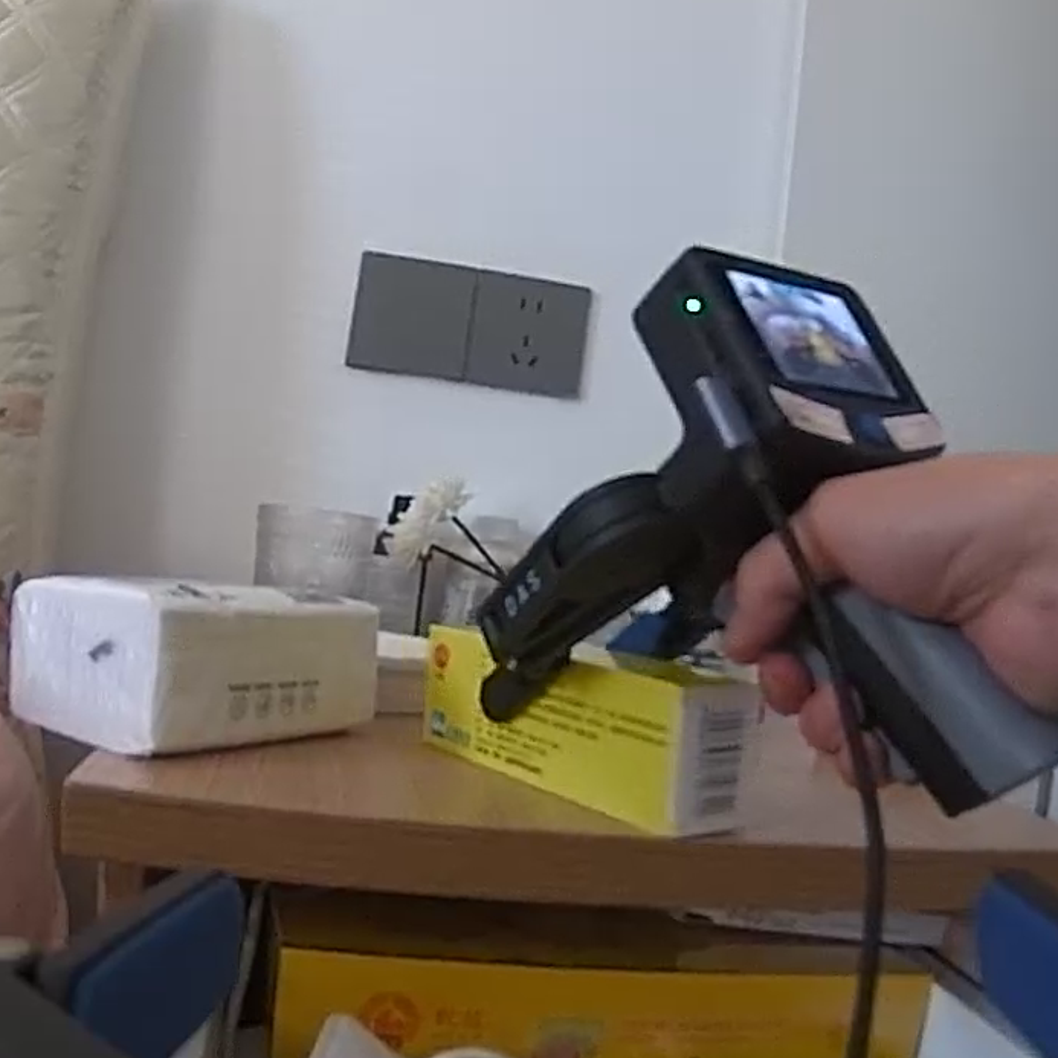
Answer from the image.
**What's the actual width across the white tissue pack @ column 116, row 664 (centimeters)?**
6.0 cm

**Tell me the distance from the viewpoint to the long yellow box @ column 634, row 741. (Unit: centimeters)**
39.7 cm

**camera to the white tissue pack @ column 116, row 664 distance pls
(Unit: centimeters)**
37.3 cm

